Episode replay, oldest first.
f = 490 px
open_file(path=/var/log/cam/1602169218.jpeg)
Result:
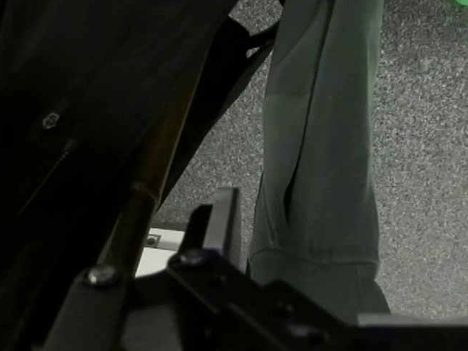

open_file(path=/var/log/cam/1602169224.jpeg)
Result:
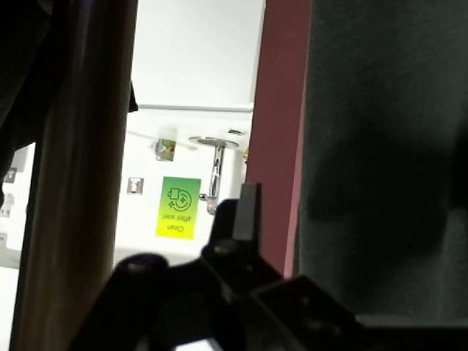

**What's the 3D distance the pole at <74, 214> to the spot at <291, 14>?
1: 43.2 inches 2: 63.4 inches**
2

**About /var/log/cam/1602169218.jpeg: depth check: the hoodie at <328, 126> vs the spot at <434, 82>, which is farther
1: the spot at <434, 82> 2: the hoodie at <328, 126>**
1

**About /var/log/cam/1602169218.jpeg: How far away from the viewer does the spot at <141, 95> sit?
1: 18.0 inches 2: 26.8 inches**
1

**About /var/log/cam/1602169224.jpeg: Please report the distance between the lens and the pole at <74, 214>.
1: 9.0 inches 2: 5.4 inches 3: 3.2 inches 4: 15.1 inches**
1

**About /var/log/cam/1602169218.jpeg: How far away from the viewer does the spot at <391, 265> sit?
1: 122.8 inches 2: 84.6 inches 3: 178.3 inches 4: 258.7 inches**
2

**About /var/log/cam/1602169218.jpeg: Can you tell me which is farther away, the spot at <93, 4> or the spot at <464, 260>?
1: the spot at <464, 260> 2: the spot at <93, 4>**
1

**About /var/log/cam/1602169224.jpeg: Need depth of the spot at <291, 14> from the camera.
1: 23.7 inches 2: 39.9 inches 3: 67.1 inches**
3

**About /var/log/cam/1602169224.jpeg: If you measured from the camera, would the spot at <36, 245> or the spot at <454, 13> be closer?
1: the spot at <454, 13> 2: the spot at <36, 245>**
1

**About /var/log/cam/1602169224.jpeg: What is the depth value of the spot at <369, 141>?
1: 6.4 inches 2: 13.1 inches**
1

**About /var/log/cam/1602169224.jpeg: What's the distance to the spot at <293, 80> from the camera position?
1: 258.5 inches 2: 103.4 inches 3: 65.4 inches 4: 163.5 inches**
3

